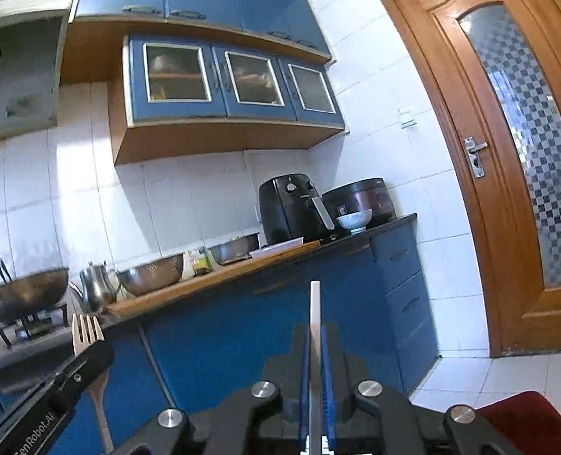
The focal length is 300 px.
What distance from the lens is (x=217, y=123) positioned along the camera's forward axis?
41.61 inches

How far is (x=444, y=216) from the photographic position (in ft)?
4.070

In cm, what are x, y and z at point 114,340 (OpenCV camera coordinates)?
(-34.2, 21.7, 51.4)

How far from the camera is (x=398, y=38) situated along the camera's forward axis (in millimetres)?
1216

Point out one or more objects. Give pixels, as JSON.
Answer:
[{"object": "pale chopstick", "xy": [315, 306]}, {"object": "dark red cloth", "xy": [557, 443]}]

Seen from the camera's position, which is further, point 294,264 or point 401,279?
point 401,279

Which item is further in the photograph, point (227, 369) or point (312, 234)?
point (312, 234)

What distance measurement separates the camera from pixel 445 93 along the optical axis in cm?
111.4

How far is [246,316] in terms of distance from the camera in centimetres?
71.7

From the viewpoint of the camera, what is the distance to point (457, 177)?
3.830ft

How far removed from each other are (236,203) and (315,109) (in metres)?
0.593

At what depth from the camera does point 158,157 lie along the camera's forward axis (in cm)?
117.2

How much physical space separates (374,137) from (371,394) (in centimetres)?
153.0

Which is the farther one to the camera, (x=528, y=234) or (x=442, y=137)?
(x=442, y=137)

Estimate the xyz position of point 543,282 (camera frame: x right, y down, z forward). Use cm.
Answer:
(111.2, 21.1, 91.0)

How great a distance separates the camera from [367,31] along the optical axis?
1.326m

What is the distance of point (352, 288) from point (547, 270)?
0.883 m

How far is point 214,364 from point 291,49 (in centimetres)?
140.3
